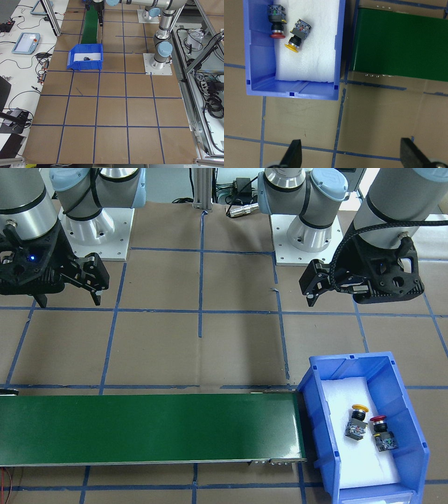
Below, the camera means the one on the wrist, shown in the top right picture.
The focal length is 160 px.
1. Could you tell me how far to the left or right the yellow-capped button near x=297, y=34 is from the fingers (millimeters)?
Left: 114 millimeters.
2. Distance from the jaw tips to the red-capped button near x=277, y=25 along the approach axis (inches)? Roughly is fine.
About 10 inches.
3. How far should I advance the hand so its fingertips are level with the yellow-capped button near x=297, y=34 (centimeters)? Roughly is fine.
About 26 centimeters.
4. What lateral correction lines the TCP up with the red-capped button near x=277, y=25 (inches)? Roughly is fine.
Left: 6 inches.
